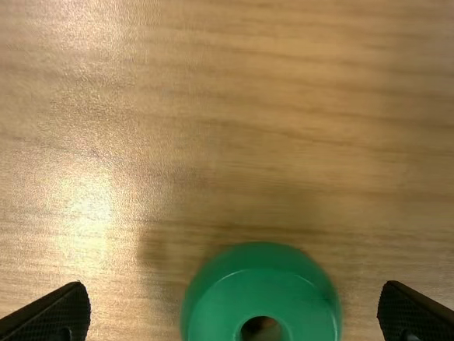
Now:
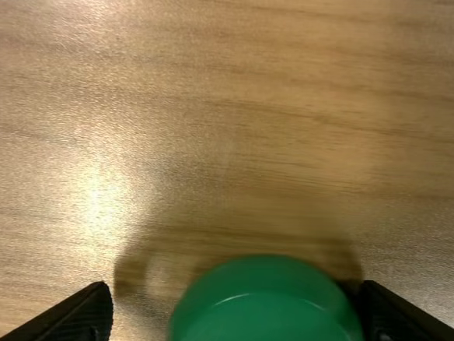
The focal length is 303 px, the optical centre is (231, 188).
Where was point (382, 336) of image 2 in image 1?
on the gripper
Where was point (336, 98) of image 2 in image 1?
[298, 117]
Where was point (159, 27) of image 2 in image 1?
[161, 64]
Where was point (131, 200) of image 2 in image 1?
[137, 199]
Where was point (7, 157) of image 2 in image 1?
[35, 166]
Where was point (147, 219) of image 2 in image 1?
[150, 215]
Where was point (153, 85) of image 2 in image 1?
[156, 108]
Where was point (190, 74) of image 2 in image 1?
[185, 99]
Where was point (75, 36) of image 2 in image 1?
[94, 71]
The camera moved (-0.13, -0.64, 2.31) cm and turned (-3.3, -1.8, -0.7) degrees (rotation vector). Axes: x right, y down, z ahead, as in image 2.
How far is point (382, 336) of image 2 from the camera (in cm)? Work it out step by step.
Match in image 1: it moves with the camera, so can't triangulate
Depth ≈ 8.0 cm
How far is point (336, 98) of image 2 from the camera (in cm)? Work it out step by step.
Match in image 1: (298, 117)
Lens distortion: small
With the camera's turn undone = (298, 117) rotated by (3.3, 1.8, 0.7) degrees = (310, 99)
Disparity in x = 310 − 336 = -26 px
Pixels from centre = 310 − 231 = 79 px
Depth = (focal length × move right − pixels from centre × move ahead) / disparity = (303 × (-0.13) − 79 × 2.31) / (-26) = (-39.39 − 182.49) / (-26) = -221.88 / (-26) = 8.5 cm
